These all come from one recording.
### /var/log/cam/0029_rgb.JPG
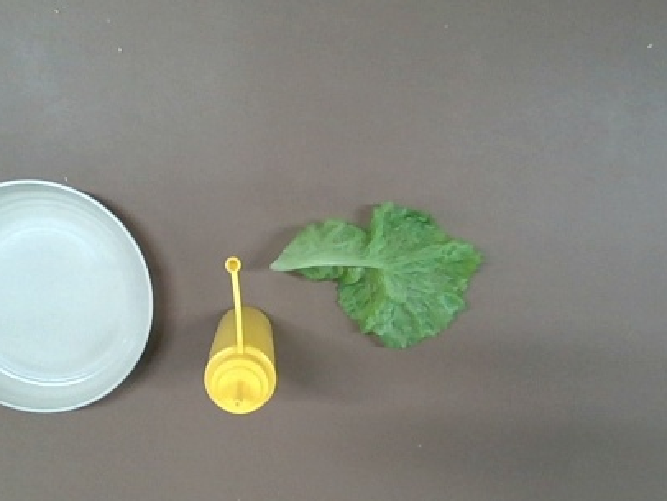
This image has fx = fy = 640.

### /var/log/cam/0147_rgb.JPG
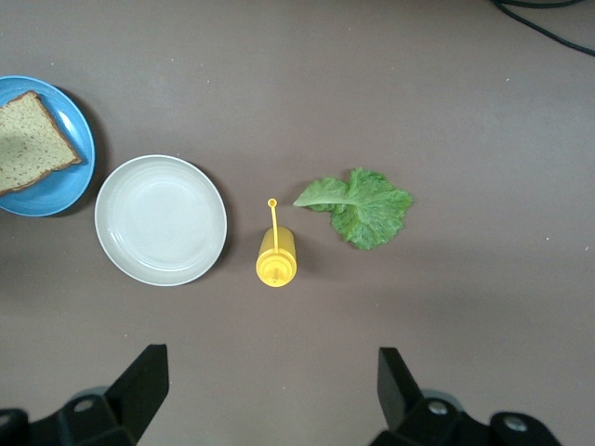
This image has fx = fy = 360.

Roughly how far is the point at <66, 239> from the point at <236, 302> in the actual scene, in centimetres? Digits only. 28.6
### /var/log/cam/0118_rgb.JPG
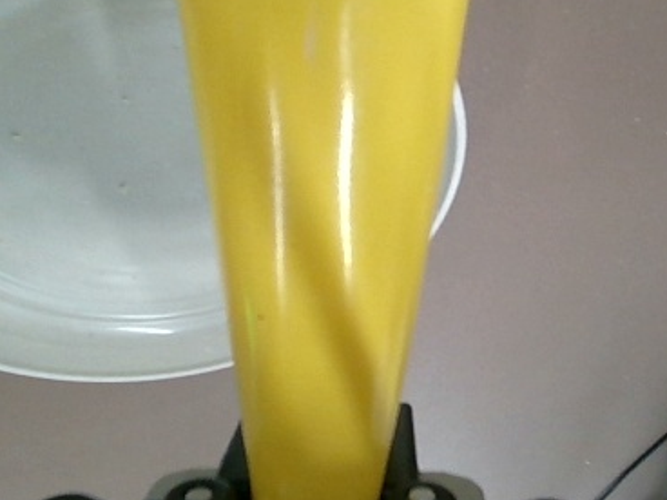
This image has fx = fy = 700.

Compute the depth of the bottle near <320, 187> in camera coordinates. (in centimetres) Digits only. 9.1
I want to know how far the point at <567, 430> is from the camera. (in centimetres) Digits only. 56.2
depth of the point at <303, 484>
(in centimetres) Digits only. 11.7
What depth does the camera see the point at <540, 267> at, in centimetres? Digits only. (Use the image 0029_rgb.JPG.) 56.4
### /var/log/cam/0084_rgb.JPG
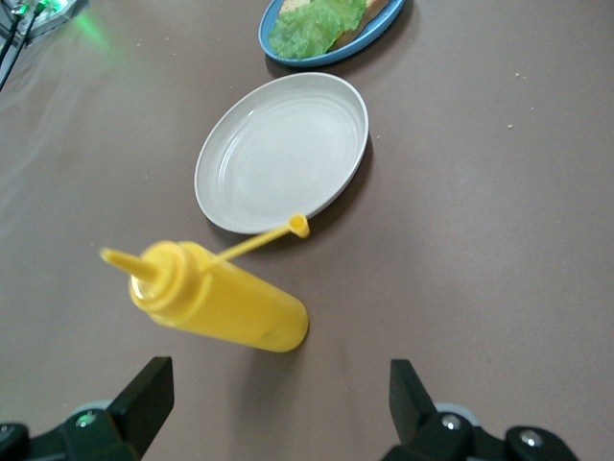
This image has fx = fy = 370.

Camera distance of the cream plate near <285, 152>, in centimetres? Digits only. 40.2
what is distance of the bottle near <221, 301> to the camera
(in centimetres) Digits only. 20.8
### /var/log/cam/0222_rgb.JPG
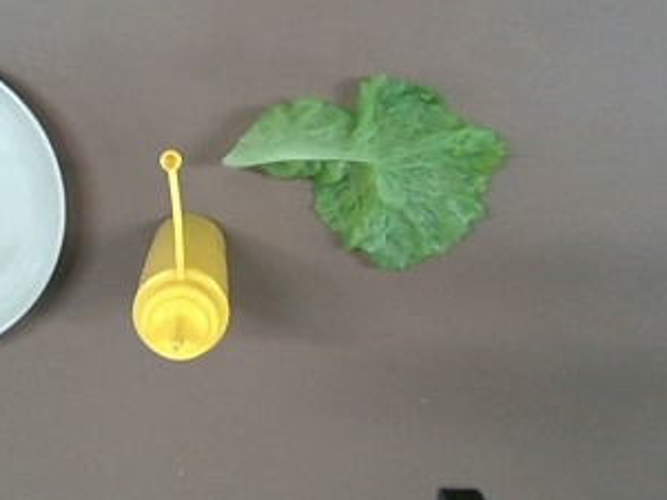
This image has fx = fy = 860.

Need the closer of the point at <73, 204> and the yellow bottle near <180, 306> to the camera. yellow bottle near <180, 306>
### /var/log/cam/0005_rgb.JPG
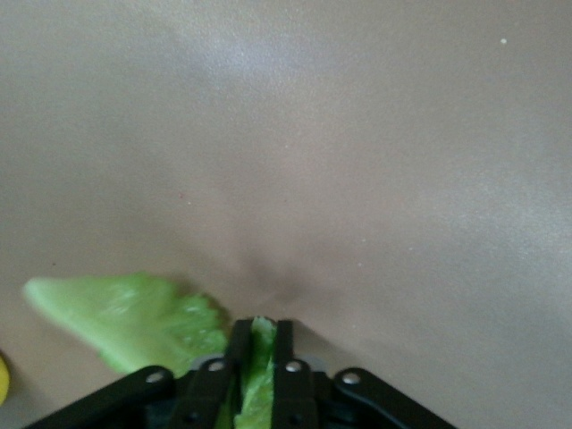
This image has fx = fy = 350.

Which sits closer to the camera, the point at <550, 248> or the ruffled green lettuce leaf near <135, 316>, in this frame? point at <550, 248>
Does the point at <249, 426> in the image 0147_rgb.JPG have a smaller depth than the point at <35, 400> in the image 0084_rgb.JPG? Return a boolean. False
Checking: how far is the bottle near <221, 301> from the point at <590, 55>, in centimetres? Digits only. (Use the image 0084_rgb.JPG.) 36.2
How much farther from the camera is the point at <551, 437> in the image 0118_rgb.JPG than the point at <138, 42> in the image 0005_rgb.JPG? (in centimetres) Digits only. 41.9
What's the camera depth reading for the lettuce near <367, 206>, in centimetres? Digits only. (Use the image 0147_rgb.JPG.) 53.0
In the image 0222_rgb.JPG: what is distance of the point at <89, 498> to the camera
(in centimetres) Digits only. 59.5
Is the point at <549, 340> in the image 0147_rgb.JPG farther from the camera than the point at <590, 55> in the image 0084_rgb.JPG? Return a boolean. True
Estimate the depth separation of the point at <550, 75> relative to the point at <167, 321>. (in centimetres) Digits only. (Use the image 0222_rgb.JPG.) 14.2
